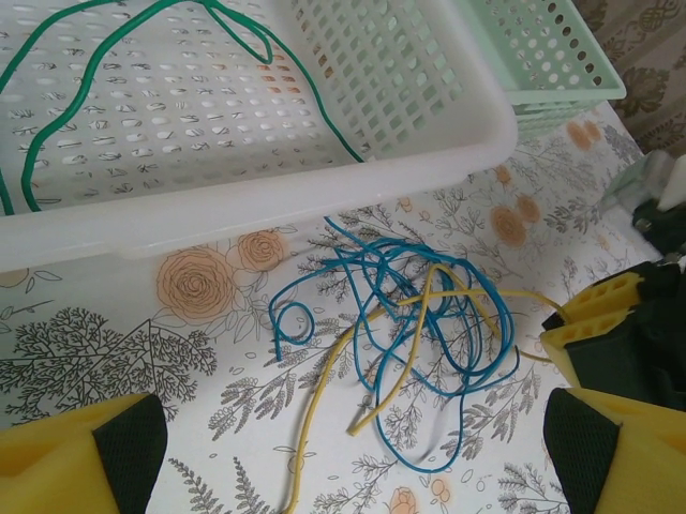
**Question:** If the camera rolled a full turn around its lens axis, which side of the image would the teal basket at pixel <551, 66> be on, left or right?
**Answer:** right

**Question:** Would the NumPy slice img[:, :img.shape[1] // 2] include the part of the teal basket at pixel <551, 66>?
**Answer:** no

